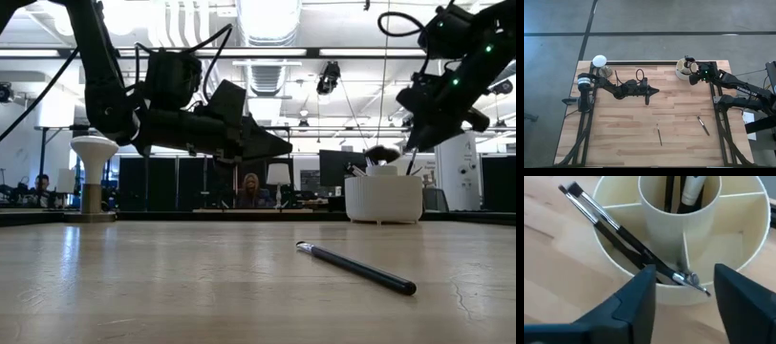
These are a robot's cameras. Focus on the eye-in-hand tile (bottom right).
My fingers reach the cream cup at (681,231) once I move 0.0 inches to the left, 0.0 inches up and 2.6 inches forward.
